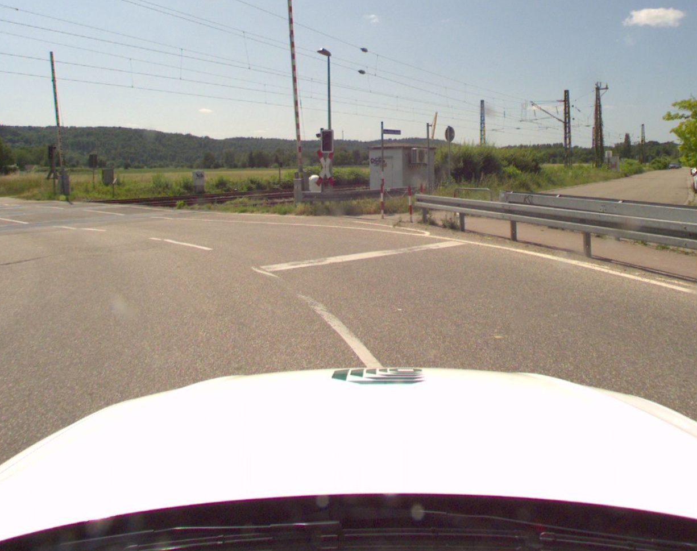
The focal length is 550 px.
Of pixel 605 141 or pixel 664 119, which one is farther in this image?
pixel 605 141

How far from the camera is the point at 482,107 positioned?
2871 inches

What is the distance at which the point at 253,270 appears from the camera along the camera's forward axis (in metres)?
8.24

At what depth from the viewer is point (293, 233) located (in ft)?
41.6

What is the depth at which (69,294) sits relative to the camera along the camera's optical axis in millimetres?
7262

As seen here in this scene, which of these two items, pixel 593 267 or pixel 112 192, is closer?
pixel 593 267

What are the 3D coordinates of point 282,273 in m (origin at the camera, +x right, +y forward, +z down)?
(-0.93, 7.96, -0.07)

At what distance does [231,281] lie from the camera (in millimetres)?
7687

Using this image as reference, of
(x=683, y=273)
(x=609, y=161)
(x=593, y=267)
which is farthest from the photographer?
(x=609, y=161)

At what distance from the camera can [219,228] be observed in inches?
583

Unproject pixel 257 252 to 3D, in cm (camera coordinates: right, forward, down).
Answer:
(-159, 987, -42)

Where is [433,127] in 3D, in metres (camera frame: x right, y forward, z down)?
(2.93, 18.39, -5.03)

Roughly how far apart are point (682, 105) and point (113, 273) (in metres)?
39.2

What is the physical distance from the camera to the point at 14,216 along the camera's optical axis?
780 inches

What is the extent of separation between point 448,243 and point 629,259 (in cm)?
323

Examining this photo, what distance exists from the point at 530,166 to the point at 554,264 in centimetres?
2813

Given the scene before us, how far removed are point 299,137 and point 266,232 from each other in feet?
21.8

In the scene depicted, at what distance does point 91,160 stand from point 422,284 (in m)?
31.6

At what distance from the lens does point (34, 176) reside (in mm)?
36507

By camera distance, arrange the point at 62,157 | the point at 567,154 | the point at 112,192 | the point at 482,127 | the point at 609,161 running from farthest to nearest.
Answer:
the point at 482,127, the point at 609,161, the point at 567,154, the point at 112,192, the point at 62,157

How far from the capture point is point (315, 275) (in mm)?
7727

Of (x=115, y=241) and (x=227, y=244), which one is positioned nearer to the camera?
(x=227, y=244)

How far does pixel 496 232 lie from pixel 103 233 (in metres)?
9.57
